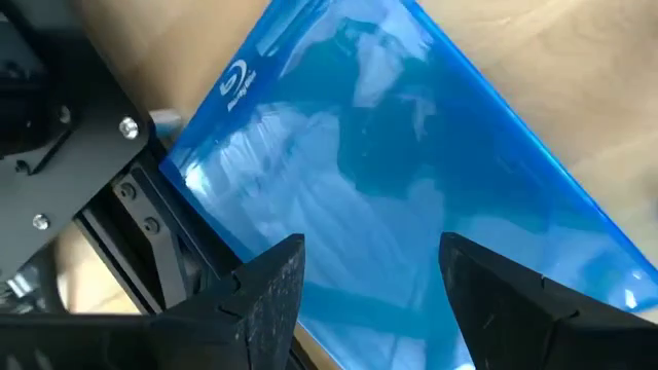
Is distance camera to point (364, 257) smaller than 110 millimetres? True or false? false
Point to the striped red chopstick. I don't see a striped red chopstick.
